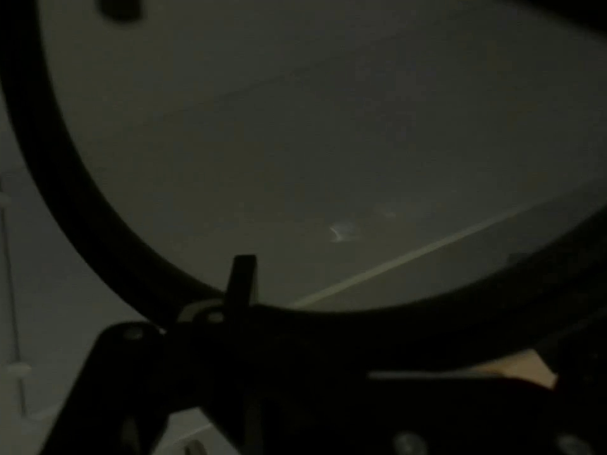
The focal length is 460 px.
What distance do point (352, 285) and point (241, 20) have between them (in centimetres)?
23.3

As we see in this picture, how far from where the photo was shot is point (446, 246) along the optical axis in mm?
356

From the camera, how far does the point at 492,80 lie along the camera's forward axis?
0.433 m

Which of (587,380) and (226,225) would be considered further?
(226,225)

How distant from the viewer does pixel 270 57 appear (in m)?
0.422

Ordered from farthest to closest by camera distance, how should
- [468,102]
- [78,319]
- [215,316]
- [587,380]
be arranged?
[468,102] > [78,319] > [215,316] > [587,380]

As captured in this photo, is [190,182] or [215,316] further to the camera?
[190,182]

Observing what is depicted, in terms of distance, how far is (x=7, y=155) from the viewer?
391 millimetres

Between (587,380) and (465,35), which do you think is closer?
(587,380)

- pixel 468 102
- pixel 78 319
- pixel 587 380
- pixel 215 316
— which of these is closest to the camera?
pixel 587 380

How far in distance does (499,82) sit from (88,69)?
0.357m

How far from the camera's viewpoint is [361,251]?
1.159 feet

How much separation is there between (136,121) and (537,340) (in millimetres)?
385

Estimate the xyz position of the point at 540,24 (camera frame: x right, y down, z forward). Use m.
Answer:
(0.236, -0.203, 0.467)

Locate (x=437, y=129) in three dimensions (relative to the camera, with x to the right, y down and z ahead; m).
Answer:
(0.118, -0.086, 0.409)

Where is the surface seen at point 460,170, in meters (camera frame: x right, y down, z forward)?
(0.130, -0.048, 0.388)

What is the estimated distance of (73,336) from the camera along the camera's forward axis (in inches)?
12.71

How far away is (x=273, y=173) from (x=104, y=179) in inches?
5.71

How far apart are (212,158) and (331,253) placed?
0.135 m

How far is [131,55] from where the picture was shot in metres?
0.366

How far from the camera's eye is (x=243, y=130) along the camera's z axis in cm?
41.4

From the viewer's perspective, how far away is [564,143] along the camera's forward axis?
1.315ft
